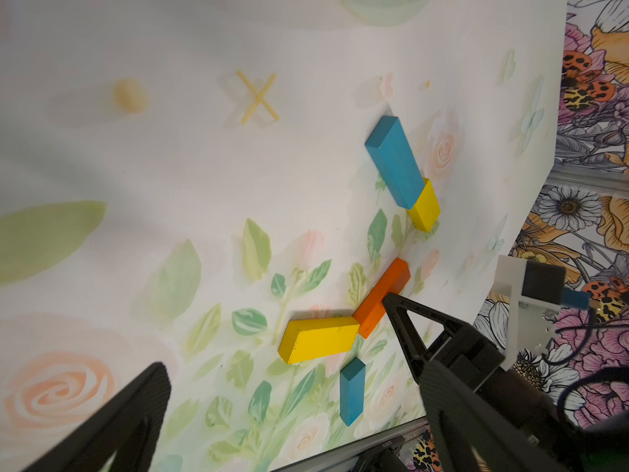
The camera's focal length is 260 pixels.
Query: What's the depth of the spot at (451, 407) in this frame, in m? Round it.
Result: 0.09 meters
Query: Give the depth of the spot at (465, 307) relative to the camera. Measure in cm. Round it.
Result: 58 centimeters
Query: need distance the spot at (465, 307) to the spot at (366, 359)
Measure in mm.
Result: 352 millimeters
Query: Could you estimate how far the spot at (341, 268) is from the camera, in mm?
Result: 241 millimeters
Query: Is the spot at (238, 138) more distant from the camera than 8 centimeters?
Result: yes
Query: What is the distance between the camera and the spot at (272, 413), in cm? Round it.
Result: 25 centimeters
